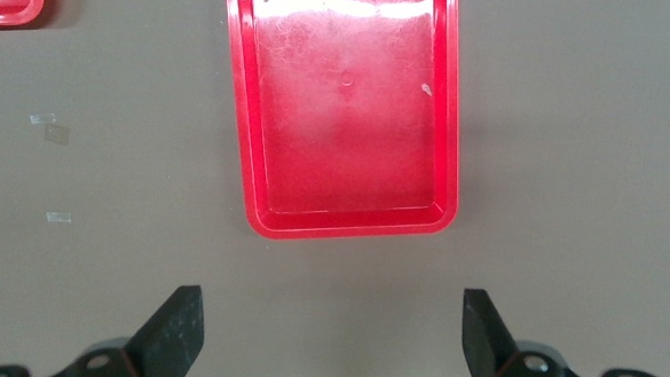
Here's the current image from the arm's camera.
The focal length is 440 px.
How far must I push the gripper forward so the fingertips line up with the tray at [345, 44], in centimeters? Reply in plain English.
Roughly 39.3 cm ahead of the tips.
